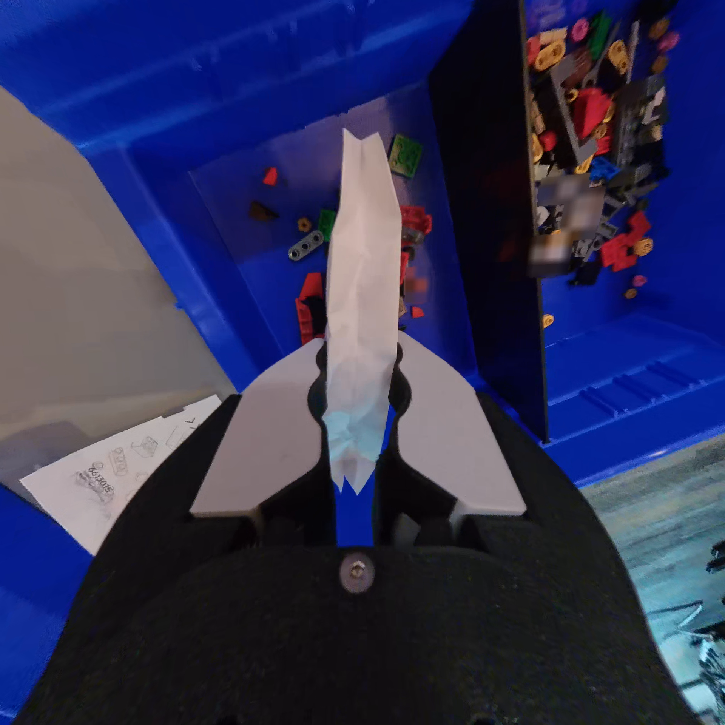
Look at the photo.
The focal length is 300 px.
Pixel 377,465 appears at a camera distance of 5.7in.
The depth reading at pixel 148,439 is 8.8in.
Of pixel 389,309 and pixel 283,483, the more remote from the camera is pixel 389,309.
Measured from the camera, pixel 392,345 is 4.3in away.
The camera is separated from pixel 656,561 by 72.8in.
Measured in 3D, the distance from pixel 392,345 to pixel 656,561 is 109.0in.
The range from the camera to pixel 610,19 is 6.0in.
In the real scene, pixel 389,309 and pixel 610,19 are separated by 7.8in, point to point.
